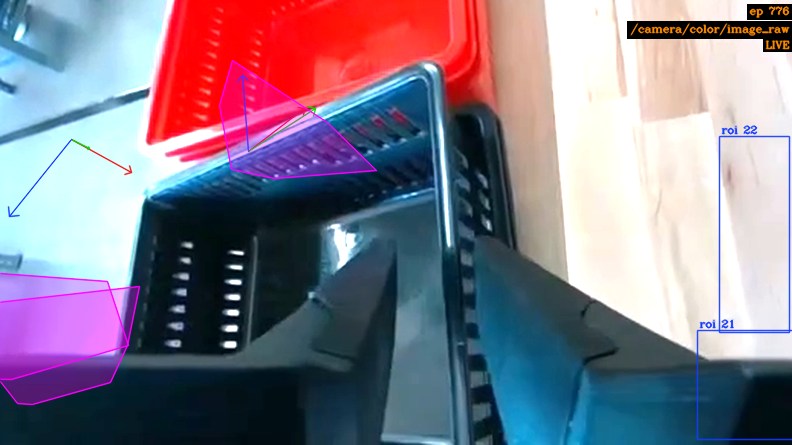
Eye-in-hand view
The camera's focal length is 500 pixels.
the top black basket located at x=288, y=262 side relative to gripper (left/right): Left.
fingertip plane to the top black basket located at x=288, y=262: 109 mm.
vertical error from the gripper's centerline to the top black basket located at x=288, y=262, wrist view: 64 mm down.
